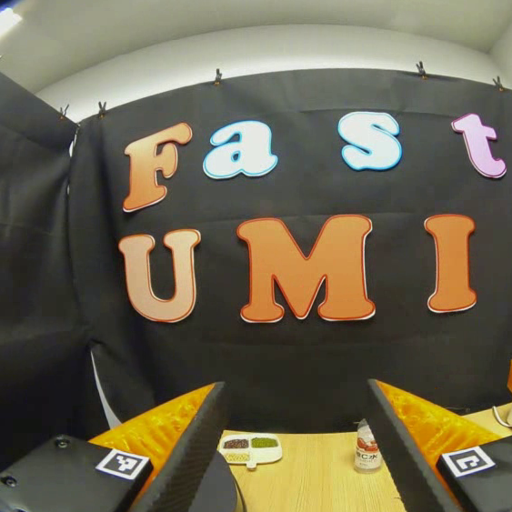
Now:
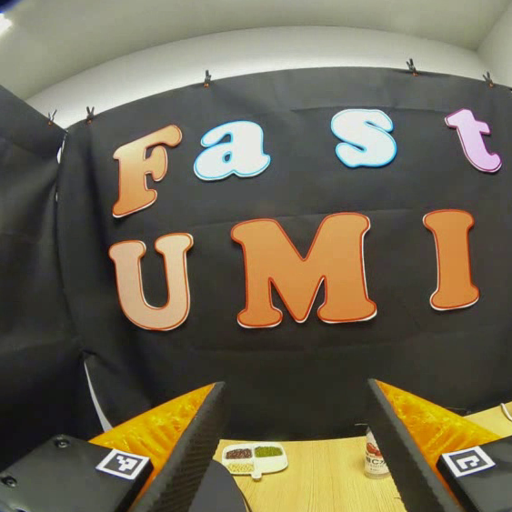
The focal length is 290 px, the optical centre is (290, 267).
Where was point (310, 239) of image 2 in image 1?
[313, 239]
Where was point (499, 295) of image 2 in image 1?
[496, 299]
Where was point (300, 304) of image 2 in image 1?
[301, 301]
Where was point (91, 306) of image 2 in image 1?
[100, 297]
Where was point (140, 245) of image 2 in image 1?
[149, 240]
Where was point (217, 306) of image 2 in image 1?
[222, 300]
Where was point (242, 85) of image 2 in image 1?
[252, 84]
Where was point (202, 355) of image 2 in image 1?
[206, 346]
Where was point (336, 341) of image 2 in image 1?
[335, 338]
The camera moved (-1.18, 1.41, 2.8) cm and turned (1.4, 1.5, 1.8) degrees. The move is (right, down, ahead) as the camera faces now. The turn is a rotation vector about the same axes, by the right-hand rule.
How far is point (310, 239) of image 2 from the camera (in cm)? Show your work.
In image 1: (313, 239)
Lens distortion: small
Without the rotation = (313, 239) rotated by (-1.4, -1.5, -1.8) degrees = (305, 246)
Parallax in y = 246 - 239 = 7 px, too small to triangulate
Depth ≈ 75.4 cm
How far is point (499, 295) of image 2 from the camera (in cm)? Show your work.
In image 1: (496, 299)
Lens distortion: too large to triangulate
Depth ≈ 67.5 cm
